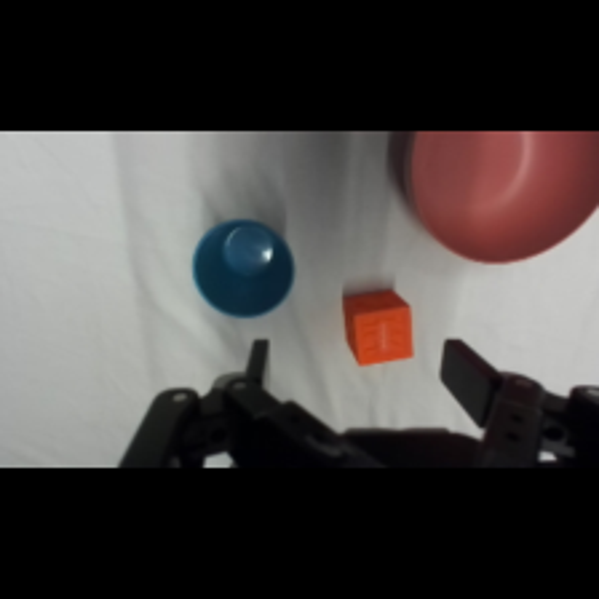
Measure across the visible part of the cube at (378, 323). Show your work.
Actual size ≈ 7.5 cm
Opposite edges: (374, 289), (383, 361)
Apparent size = √((383 - 374)² + (361 - 289)²) = 73 px
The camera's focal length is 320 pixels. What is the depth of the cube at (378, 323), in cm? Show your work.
Distance = focal length · actual size / apparent size = 320 · 7.5 / 73 = 32.9 cm
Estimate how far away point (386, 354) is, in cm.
31.5
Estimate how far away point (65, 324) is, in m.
0.34
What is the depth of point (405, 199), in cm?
31.7
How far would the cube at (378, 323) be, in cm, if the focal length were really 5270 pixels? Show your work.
Distance = focal length · actual size / apparent size = 5270 · 7.5 / 73 = 541.4 cm
